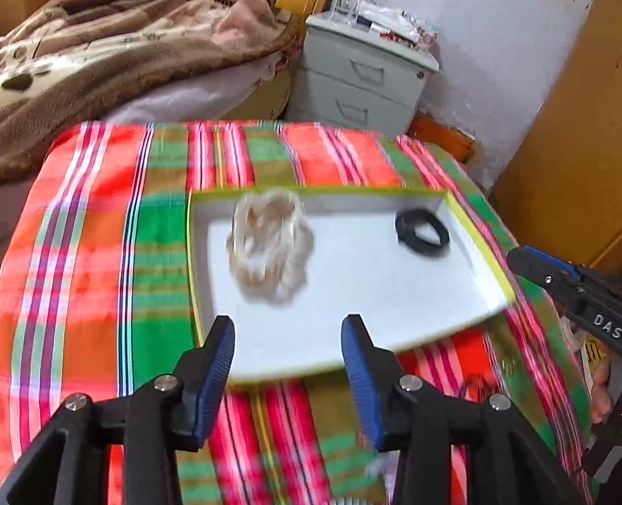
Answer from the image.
Which has the larger depth value, the surface at (105, 410) or the surface at (435, 192)?
Answer: surface at (435, 192)
What's the range from the camera to the surface at (166, 64) (cm)?
Answer: 43.7
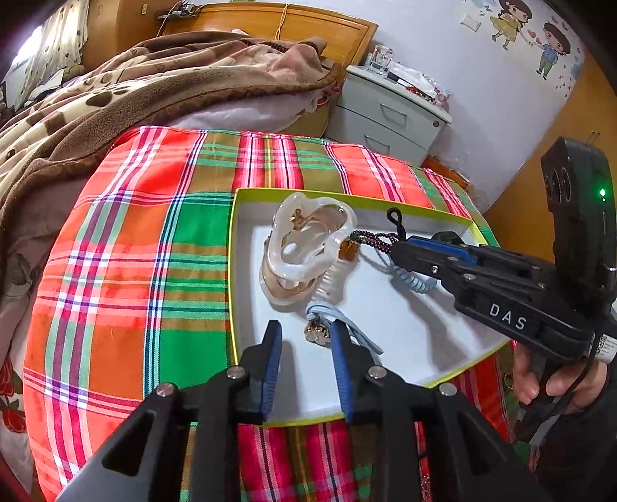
Which has the larger depth value, the surface at (420, 300) or the surface at (324, 82)?
Answer: surface at (324, 82)
What's the range from the camera to the surface at (458, 298) (cm)?
Answer: 10.4
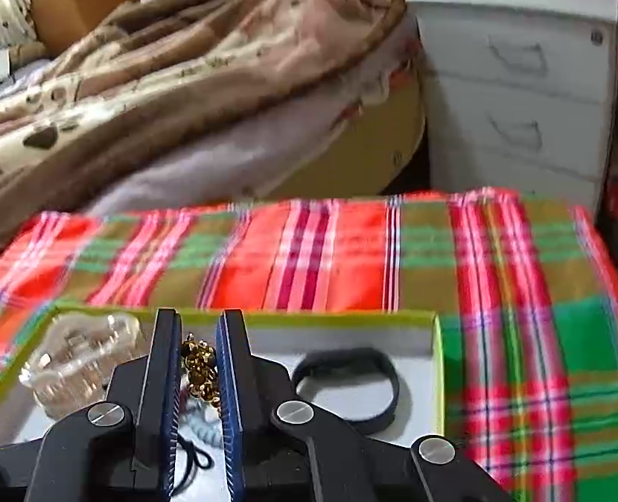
Which has the larger depth value, the surface at (501, 214) or the surface at (296, 471)?
Answer: surface at (501, 214)
What's the range from the camera to the surface at (196, 82) (cm)?
Answer: 66.3
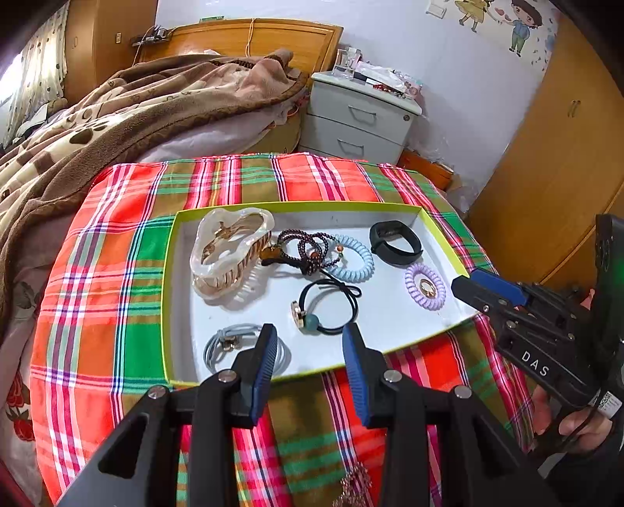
Which has the larger depth value, the surface at (282, 424) or the surface at (466, 164)?
Answer: surface at (466, 164)
What's the range from the camera to the surface at (243, 191) (cm)?
Answer: 25.8
